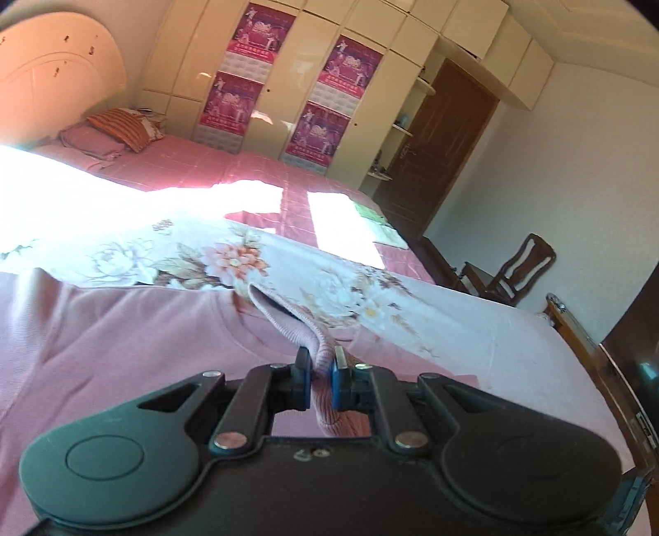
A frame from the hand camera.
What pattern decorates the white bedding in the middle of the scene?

The white bedding is decorated with a floral pattern of large blossoms and leaves.

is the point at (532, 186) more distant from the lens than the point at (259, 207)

Yes.

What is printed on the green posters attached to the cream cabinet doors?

The posters on the cabinet doors are not green but magenta, with pale figures and lettering printed on them.

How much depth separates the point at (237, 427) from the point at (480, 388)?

The distance from the camera to the point at (480, 388) minus the distance to the point at (237, 427) comes out to 0.34 m.

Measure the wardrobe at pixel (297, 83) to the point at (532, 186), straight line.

Going straight from the wardrobe at pixel (297, 83) to the point at (532, 186) covers 2.30 m.

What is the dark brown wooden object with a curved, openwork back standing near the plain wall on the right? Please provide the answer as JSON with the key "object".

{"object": "chair"}

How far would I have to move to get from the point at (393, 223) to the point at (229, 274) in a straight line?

As the crow flies, the point at (393, 223) to the point at (229, 274) is 3.27 m.

